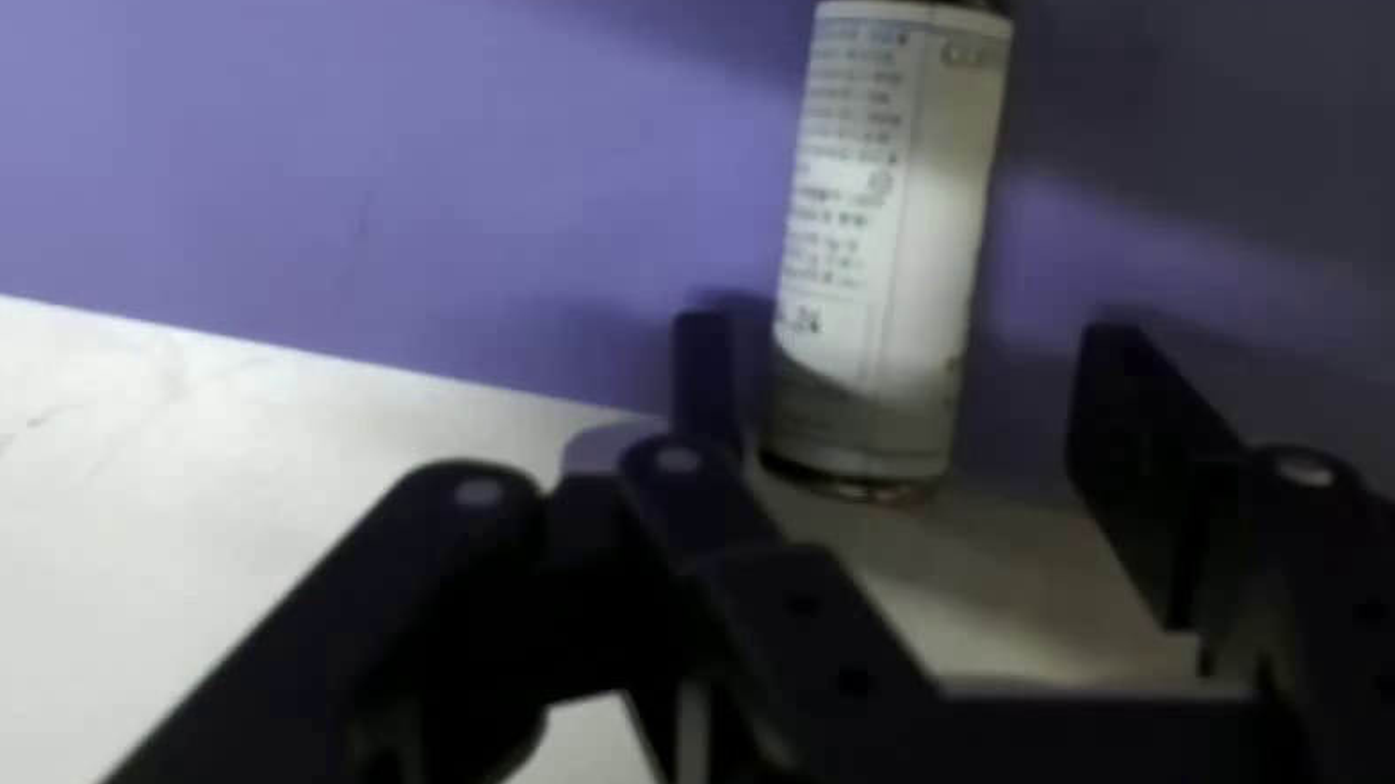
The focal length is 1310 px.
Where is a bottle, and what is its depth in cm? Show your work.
Position in the image: (891, 195)
Endpoints: (795, 154), (991, 181)
Size in the image = √((991 − 795)² + (181 − 154)²) = 198 px
Actual size ≈ 2.5 cm
Distance from the camera = focal length × actual size / size in the image = 1310 × 2.5 / 198 = 16.5 cm
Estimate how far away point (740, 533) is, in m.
0.113
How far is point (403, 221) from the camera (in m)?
0.176
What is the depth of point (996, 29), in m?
0.160
